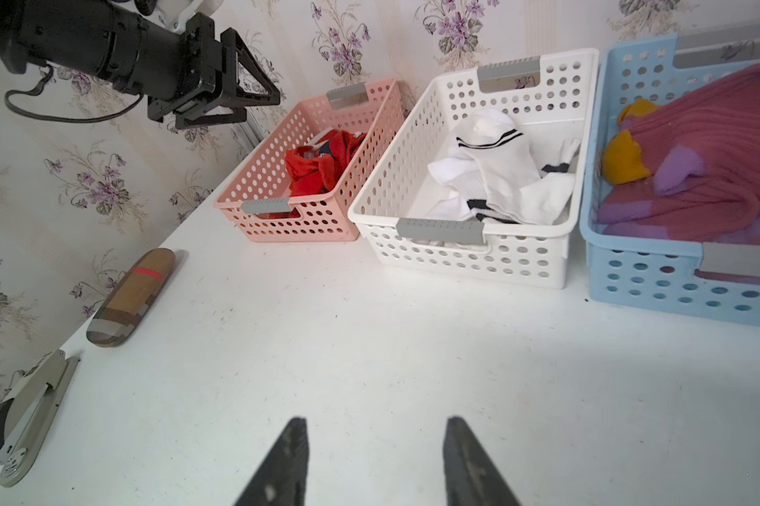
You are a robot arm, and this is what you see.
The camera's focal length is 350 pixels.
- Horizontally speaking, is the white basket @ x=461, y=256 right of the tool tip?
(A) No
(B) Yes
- (B) Yes
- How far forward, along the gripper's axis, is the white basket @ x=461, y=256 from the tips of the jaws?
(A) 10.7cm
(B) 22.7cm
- (B) 22.7cm
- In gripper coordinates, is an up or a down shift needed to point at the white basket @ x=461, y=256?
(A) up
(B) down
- (B) down
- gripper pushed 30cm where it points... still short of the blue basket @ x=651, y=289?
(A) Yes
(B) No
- (B) No
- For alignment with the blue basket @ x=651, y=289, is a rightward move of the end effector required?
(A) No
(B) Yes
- (B) Yes
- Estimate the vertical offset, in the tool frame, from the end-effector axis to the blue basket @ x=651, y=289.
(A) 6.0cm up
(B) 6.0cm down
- (B) 6.0cm down
